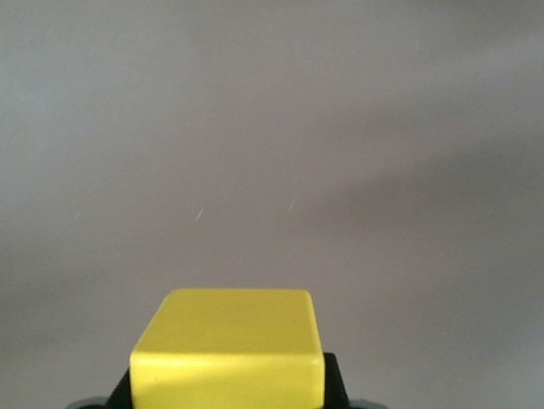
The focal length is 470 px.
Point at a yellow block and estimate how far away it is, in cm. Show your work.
Position in the image: (225, 370)
Endpoints: (132, 392), (322, 392)
Apparent size = 322 - 132 = 190 px
Physical size ≈ 4.9 cm
Depth = focal length · physical size / apparent size = 470 · 4.9 / 190 = 12.1 cm
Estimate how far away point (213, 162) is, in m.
0.48
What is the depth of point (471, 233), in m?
0.53
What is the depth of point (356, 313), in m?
0.54
